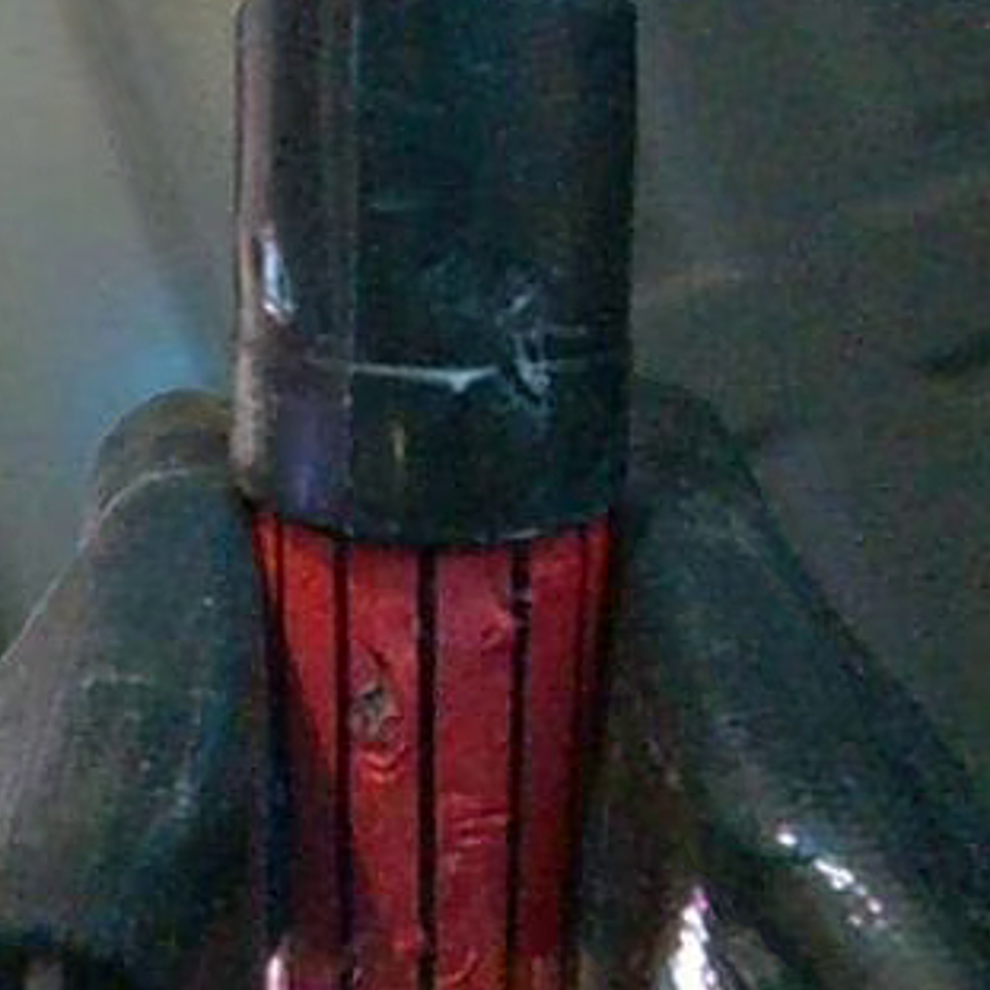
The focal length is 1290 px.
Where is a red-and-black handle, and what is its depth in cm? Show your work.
Pixel: (434, 68)
Edge pixels: (238, 382), (623, 388)
Apparent span = √((623 − 238)² + (388 − 382)²) = 385 px
True span ≈ 2.1 cm
Depth = focal length × true span ÷ apparent span = 1290 × 2.1 ÷ 385 = 7.0 cm
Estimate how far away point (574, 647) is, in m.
0.070
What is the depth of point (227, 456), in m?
0.074
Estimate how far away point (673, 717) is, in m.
0.063
